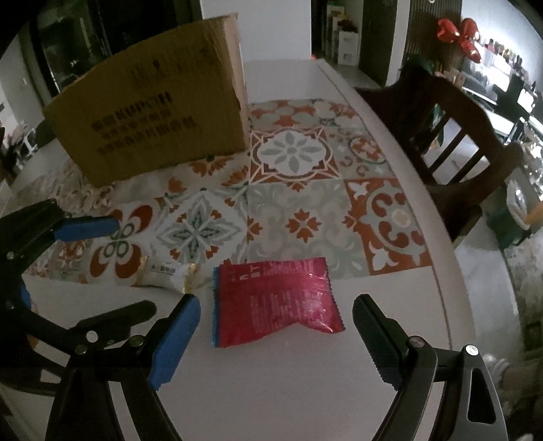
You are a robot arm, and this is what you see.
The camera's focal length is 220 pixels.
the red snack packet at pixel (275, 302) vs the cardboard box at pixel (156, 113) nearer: the red snack packet
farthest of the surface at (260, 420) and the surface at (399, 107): the surface at (399, 107)
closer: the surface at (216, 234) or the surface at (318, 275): the surface at (318, 275)
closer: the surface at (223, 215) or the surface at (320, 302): the surface at (320, 302)
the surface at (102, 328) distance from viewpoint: 8cm
